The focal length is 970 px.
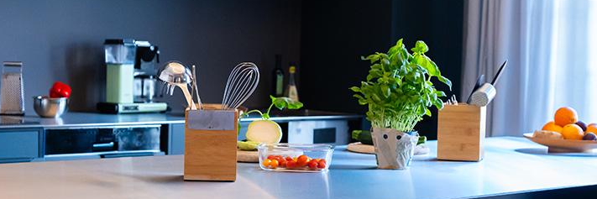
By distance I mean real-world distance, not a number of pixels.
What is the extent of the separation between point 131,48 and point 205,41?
1.83 ft

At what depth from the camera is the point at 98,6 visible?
4.35 m

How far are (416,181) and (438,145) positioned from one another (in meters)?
0.49

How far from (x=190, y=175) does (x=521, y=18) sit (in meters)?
2.75

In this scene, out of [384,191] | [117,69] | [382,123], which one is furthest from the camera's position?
[117,69]

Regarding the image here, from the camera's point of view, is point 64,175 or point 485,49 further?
point 485,49

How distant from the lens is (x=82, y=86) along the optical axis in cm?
434

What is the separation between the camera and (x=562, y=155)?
280cm

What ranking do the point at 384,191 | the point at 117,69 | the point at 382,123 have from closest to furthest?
1. the point at 384,191
2. the point at 382,123
3. the point at 117,69

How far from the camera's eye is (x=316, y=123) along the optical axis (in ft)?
14.3

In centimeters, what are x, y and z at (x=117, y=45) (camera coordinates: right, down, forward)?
(-80, -24, 423)

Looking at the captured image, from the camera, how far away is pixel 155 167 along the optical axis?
7.36 ft

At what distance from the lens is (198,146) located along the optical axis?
2.00 metres

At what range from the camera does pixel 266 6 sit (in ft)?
16.3

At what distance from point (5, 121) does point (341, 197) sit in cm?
214

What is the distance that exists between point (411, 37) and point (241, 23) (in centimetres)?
84

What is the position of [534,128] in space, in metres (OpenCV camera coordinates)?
(1.03, 0.12, 4.36)

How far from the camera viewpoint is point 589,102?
166 inches

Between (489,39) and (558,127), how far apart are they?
1645 mm

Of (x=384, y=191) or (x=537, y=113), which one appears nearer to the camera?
(x=384, y=191)

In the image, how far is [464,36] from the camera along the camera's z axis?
15.4 feet

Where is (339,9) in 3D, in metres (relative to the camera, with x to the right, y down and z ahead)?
(0.20, -0.45, 4.85)
